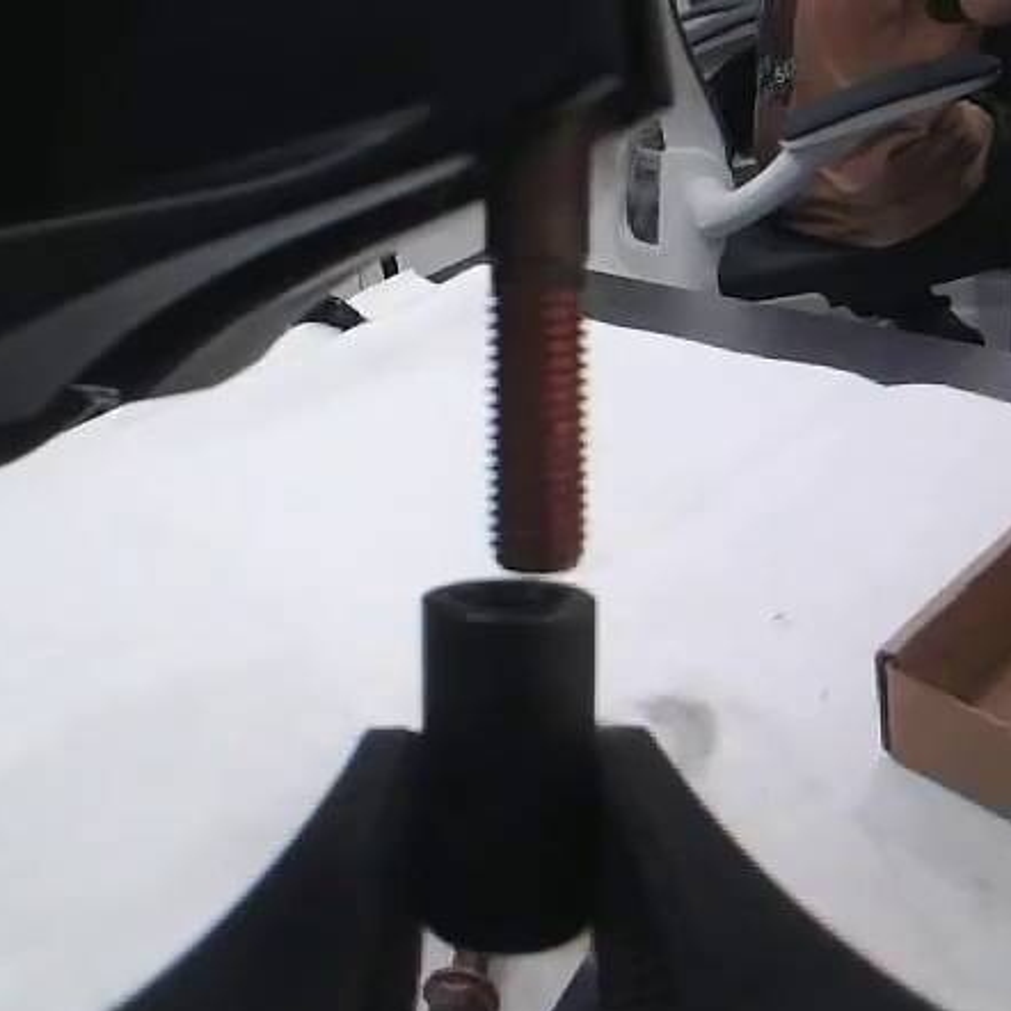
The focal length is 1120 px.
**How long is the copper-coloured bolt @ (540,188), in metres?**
0.043 metres

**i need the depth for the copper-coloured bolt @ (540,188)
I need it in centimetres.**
9.8 centimetres

